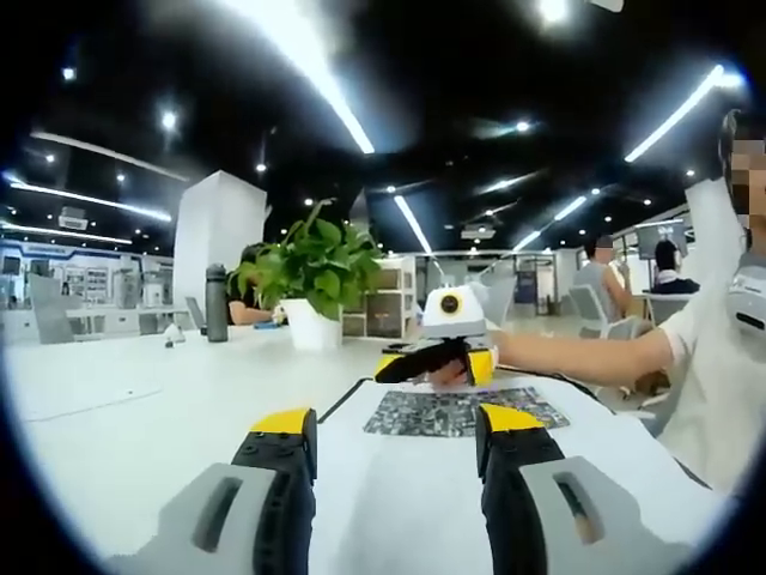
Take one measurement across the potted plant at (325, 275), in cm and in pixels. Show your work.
Physical span ≈ 29.1 cm
Edges: (283, 309), (372, 238)
Span in the image = √((372 − 283)² + (309 − 238)²) = 114 px
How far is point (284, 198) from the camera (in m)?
4.27
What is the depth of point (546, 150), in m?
2.74
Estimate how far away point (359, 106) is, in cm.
227.7
